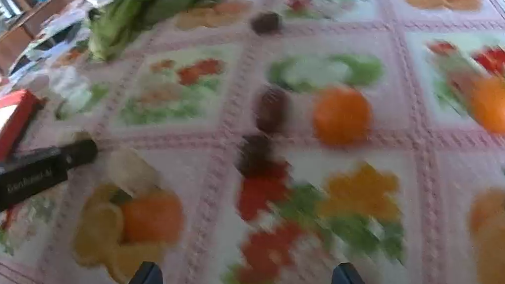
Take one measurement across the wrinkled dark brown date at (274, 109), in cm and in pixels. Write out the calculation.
Real size ≈ 2.0 cm
Endpoints: (254, 106), (286, 112)
Size in the image = √((286 − 254)² + (112 − 106)²) = 33 px
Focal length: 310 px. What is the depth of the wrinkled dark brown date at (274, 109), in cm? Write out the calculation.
Depth = focal length × real size / size in the image = 310 × 2.0 / 33 = 18.8 cm
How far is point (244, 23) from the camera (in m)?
0.26
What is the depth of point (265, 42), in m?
0.24
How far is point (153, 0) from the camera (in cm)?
33.5
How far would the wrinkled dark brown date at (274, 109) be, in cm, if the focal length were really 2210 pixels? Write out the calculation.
Depth = focal length × real size / size in the image = 2210 × 2.0 / 33 = 133.9 cm
